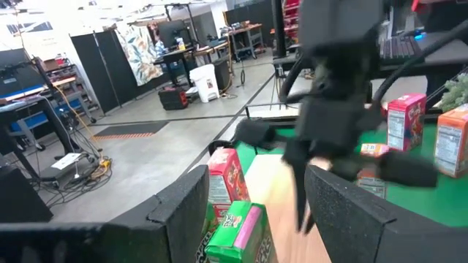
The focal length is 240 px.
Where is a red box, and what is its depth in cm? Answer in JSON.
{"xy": [406, 107], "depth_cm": 50.4}
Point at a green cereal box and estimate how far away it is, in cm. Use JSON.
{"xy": [241, 242], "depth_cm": 23.4}
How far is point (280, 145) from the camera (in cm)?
26.4
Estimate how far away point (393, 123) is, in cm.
54.1
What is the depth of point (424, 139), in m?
0.575
